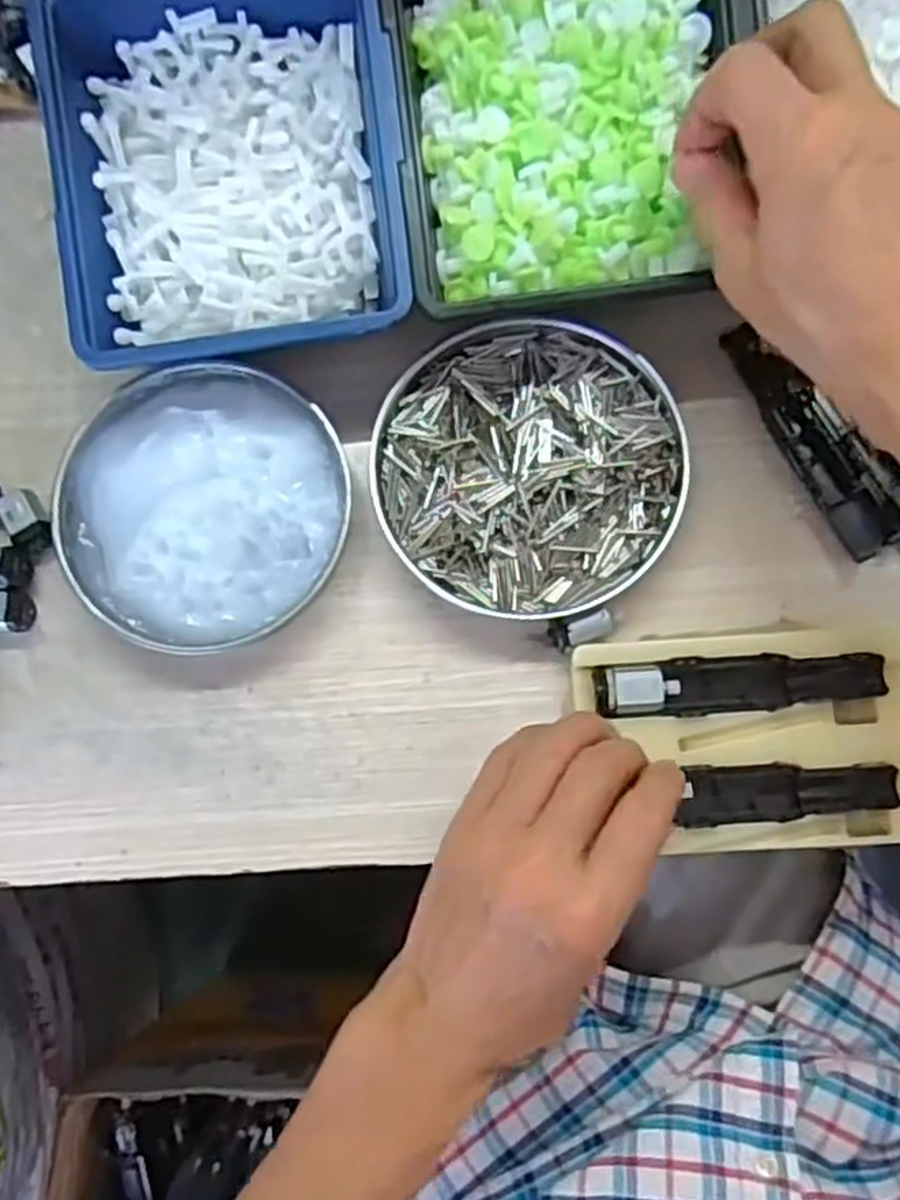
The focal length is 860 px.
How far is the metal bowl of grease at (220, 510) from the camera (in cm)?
39.1
